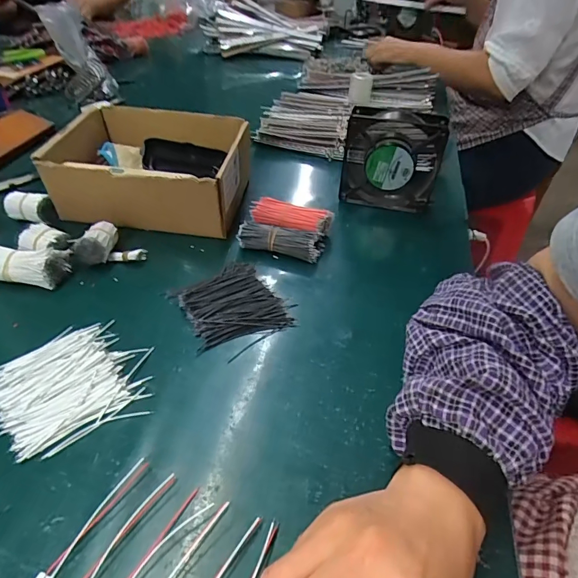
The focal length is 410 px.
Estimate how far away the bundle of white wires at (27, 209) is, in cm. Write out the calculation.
Endpoints: (3, 205), (55, 209)
Physical span ≈ 6.6 cm
Span in the image = √((55 − 3)² + (209 − 205)²) = 52 px
Depth = focal length × physical span ÷ span in the image = 410 × 6.6 ÷ 52 = 52.0 cm
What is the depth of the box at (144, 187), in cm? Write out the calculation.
Endpoints: (31, 156), (249, 179)
Physical span ≈ 28.9 cm
Span in the image = √((249 − 31)² + (179 − 156)²) = 219 px
Depth = focal length × physical span ÷ span in the image = 410 × 28.9 ÷ 219 = 54.1 cm
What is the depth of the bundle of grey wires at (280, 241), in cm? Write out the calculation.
Endpoints: (237, 232), (322, 250)
Physical span ≈ 10.3 cm
Span in the image = √((322 − 237)² + (250 − 232)²) = 87 px
Depth = focal length × physical span ÷ span in the image = 410 × 10.3 ÷ 87 = 48.5 cm
